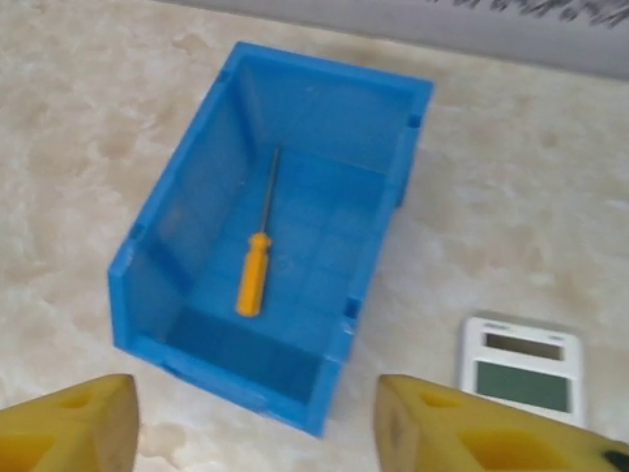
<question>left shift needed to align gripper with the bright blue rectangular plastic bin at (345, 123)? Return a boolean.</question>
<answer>false</answer>
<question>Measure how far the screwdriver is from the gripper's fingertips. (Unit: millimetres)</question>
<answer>approx. 303 millimeters</answer>
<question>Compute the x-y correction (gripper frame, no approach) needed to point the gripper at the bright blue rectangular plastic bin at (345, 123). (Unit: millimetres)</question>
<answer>right: 74 millimeters; down: 46 millimeters</answer>
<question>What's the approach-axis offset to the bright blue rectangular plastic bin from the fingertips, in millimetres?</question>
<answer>approx. 329 millimeters</answer>
